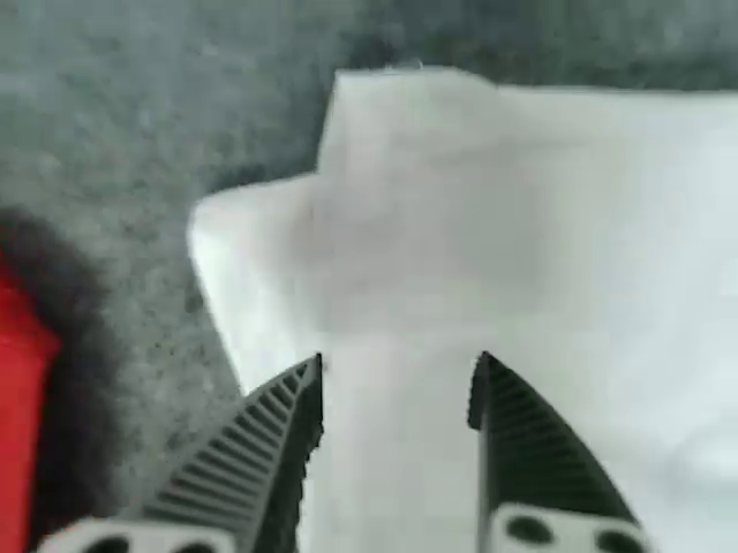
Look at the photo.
* **measured depth of the point at (x=174, y=54):** 13.3 cm.
* **the point at (x=321, y=151) camera range:** 14.1 cm.
* **deeper object, the point at (x=434, y=22) vs the point at (x=389, y=454):** The point at (x=389, y=454).
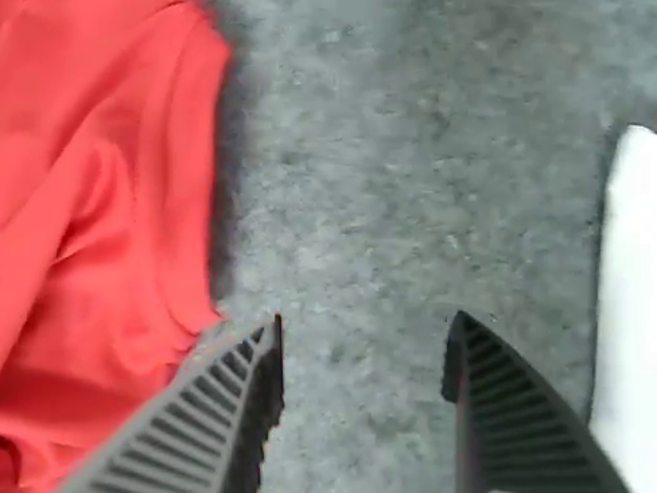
* **measured depth of the point at (x=278, y=41):** 20.1 cm.
* **the point at (x=232, y=73) camera range:** 20.4 cm.
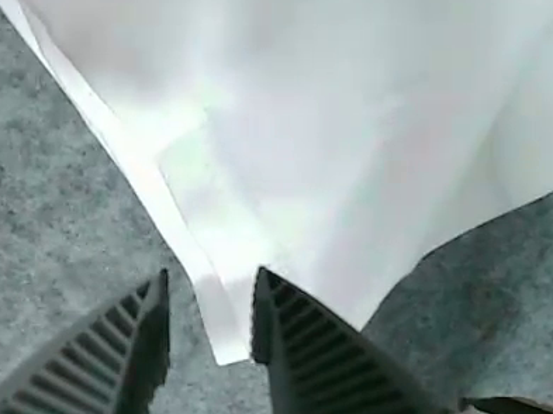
* **measured depth of the point at (x=529, y=216):** 19.8 cm.
* **the point at (x=528, y=68) camera range:** 17.0 cm.
